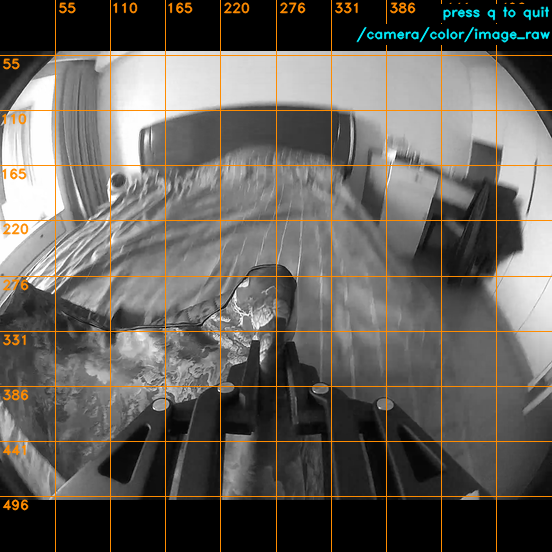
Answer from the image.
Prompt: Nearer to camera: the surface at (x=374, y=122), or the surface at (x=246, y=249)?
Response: surface at (x=246, y=249)

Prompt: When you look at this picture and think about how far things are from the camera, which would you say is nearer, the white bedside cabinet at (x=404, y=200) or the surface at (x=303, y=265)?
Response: surface at (x=303, y=265)

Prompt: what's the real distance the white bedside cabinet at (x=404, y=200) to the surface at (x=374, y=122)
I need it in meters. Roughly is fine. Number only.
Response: 0.8

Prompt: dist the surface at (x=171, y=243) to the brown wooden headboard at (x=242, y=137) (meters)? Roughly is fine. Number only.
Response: 1.4

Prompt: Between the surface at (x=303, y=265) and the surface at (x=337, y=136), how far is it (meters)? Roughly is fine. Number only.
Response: 1.5

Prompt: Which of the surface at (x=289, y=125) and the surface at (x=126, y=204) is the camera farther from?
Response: surface at (x=289, y=125)

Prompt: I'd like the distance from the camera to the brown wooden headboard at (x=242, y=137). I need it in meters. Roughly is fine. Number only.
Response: 1.4

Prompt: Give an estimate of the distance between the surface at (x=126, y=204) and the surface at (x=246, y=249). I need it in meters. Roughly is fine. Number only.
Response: 1.0

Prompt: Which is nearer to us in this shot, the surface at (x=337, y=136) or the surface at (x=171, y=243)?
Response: surface at (x=171, y=243)

